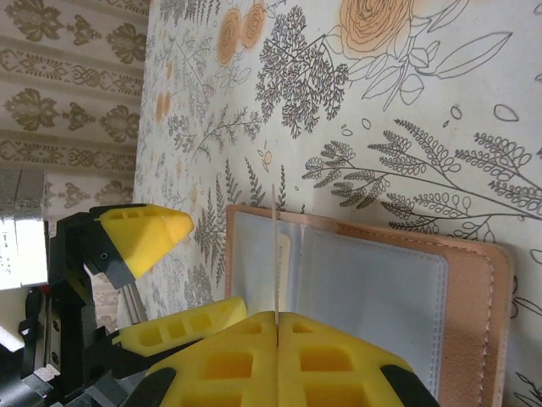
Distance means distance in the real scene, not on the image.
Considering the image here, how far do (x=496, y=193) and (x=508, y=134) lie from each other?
1.5 centimetres

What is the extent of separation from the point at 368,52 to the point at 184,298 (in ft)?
0.856

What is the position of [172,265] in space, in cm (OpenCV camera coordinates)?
(-10.5, 6.5, 34.4)

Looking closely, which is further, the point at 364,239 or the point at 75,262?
the point at 75,262

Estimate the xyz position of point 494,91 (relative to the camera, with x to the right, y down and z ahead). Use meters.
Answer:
(0.059, -0.029, 0.086)

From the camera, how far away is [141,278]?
0.478 m

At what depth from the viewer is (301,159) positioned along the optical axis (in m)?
0.159

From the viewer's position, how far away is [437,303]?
0.091 meters

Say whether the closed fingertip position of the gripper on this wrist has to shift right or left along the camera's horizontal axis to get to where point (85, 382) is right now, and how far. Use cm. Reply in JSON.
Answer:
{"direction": "left", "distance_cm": 7.5}

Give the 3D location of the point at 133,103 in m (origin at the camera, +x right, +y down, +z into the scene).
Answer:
(-0.262, -0.187, 0.614)

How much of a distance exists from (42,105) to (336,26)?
1.922 ft

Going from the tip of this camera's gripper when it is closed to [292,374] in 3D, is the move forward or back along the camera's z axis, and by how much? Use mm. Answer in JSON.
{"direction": "back", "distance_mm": 32}

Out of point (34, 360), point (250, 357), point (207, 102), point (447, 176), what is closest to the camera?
point (250, 357)

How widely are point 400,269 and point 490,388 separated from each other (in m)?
0.036

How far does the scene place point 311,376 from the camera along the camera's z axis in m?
0.061

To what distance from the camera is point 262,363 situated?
6.6cm

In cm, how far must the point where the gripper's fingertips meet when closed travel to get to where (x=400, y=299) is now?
3.9

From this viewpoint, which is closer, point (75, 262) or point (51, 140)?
point (75, 262)

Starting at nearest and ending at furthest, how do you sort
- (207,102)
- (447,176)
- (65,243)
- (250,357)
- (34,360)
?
(250,357) → (447,176) → (34,360) → (65,243) → (207,102)

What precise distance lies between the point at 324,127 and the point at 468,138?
0.211 feet

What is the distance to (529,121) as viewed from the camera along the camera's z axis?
0.261 ft

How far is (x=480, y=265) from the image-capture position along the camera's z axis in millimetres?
82

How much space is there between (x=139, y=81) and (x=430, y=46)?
614 millimetres

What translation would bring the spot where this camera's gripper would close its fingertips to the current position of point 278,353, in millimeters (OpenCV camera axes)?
(0, -4, -25)

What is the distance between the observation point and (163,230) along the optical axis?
0.246 metres

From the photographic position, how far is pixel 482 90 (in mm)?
89
